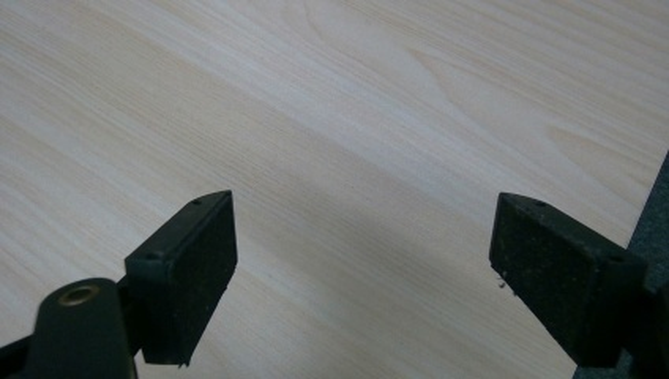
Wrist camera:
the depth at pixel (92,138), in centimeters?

18.3 cm

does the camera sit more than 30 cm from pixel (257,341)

no

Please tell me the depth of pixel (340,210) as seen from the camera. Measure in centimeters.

17.1 cm

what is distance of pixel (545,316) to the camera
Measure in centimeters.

7.9 cm

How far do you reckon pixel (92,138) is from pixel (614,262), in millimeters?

222 mm

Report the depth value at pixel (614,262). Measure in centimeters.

6.4 cm

